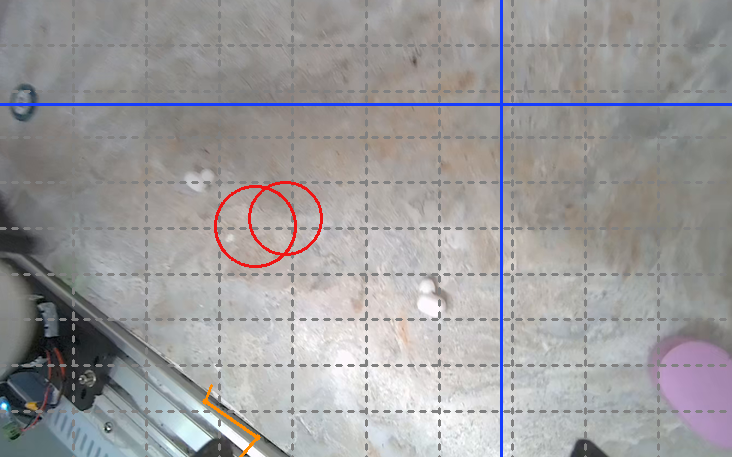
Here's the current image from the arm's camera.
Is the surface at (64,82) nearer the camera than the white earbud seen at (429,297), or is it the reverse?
the white earbud seen at (429,297)

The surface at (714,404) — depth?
18.9 cm

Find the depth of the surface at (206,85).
37.6 cm

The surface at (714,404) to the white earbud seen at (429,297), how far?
17.5 cm

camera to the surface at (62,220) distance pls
43.4 cm

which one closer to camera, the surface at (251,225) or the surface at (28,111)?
the surface at (251,225)

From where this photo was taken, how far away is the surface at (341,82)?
32.2 cm

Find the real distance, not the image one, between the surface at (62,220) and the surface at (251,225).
24.7 cm

